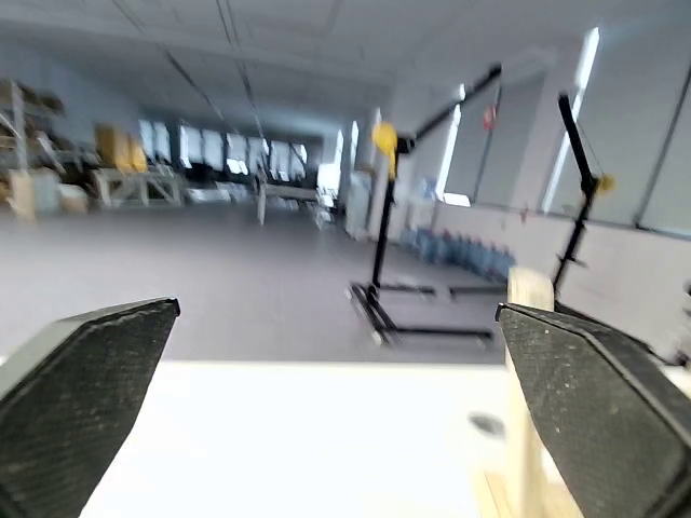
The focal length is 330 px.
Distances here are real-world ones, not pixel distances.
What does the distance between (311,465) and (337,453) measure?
3.3cm

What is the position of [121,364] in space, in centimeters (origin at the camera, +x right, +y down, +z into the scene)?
(-4.8, 1.8, 7.1)

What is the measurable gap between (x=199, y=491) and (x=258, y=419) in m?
0.104

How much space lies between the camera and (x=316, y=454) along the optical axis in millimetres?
364

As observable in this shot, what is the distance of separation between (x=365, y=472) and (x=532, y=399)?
326 millimetres

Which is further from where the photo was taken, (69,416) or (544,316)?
(544,316)

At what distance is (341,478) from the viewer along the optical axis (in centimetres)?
34.1

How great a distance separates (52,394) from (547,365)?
95 millimetres

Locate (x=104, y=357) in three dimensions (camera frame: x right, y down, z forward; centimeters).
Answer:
(-4.8, 1.5, 6.6)

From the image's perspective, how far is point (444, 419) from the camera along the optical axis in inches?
17.64

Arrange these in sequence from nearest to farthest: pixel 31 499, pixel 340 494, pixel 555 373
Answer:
pixel 31 499 → pixel 555 373 → pixel 340 494

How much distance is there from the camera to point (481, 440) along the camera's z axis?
0.418m

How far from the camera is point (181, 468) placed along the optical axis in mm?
326

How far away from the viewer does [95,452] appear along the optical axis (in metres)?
0.062

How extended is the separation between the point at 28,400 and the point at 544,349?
0.096m

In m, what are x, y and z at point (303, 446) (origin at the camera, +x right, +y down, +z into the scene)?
(-0.047, 0.186, 0.374)

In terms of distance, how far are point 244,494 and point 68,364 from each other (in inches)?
12.50

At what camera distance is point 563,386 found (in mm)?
68

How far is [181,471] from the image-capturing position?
12.78 inches

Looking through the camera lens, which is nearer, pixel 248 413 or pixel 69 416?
pixel 69 416

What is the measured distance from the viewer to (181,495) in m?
0.300

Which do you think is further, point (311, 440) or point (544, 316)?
point (311, 440)

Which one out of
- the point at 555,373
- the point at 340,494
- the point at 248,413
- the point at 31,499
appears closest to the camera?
the point at 31,499
